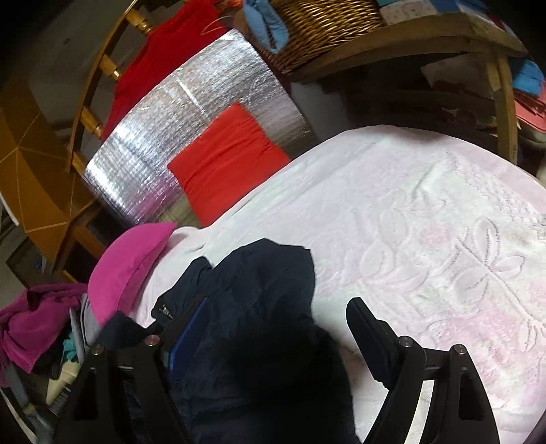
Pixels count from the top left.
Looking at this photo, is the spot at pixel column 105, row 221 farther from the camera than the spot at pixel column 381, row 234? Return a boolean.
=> true
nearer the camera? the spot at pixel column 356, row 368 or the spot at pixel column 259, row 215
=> spot at pixel column 356, row 368
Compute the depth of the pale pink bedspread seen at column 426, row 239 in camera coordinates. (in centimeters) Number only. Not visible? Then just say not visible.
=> 20.0
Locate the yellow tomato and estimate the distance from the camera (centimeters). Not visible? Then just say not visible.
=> not visible
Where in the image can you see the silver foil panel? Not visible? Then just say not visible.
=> column 191, row 126
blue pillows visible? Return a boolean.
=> false
